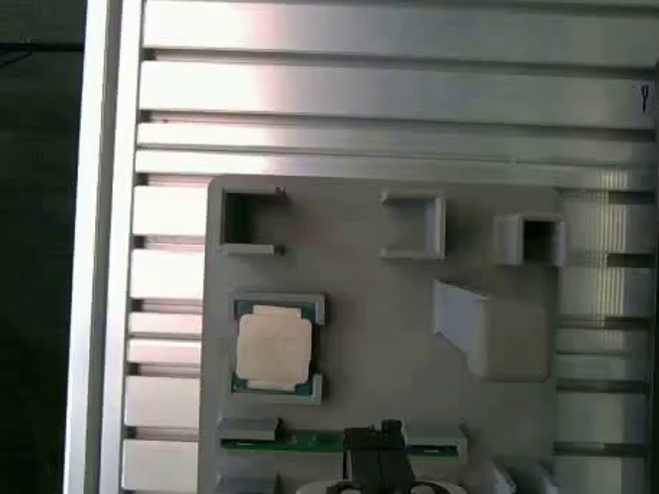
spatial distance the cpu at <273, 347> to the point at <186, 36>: 0.203 metres
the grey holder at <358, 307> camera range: 0.352 metres
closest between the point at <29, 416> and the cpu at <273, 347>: the cpu at <273, 347>
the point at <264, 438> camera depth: 0.331 metres
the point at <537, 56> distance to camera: 0.356 metres
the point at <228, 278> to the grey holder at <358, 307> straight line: 0.082 metres
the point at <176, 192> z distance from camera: 0.362 metres
